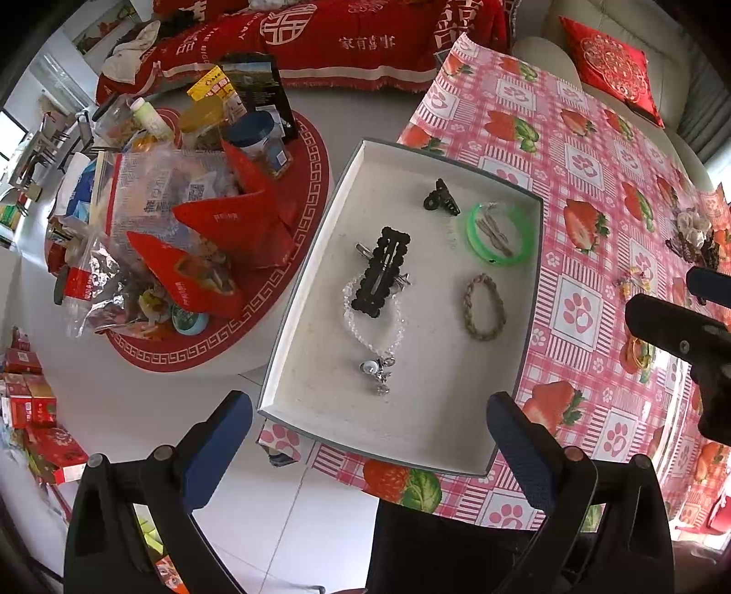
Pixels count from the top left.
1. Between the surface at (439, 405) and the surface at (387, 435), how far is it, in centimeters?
5.5 cm
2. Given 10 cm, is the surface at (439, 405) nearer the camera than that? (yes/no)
no
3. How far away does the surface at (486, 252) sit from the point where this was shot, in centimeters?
26.6 cm
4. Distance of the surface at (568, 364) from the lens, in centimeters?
24.9 cm
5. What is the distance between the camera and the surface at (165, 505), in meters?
0.045 m
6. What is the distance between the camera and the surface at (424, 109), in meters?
0.311 m
